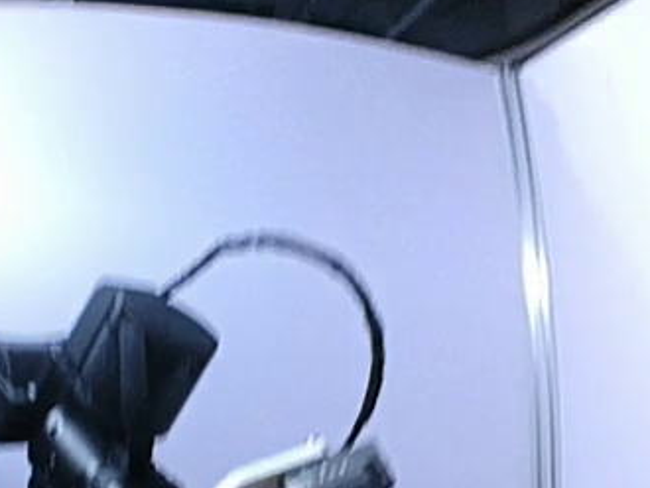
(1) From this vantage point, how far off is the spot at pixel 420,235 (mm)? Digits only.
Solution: 898
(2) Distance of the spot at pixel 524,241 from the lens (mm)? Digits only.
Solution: 972
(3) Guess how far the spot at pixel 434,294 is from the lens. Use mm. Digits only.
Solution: 887
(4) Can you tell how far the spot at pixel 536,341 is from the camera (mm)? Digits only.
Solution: 939
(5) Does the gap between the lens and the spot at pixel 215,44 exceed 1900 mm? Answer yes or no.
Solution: no
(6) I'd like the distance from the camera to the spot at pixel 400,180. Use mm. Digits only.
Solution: 906
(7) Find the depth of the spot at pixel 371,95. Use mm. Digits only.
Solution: 918
